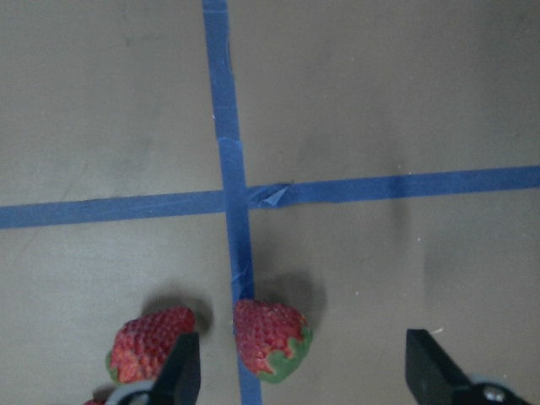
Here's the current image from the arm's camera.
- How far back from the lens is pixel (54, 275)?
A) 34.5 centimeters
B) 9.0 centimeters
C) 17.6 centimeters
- C
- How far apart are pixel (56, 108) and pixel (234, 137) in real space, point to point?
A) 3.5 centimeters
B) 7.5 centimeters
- B
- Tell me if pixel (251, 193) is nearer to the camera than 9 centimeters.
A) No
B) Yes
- A
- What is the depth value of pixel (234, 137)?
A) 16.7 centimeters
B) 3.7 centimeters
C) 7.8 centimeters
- A
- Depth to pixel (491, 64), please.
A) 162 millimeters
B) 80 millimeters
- A
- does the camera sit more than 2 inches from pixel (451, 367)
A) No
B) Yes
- B
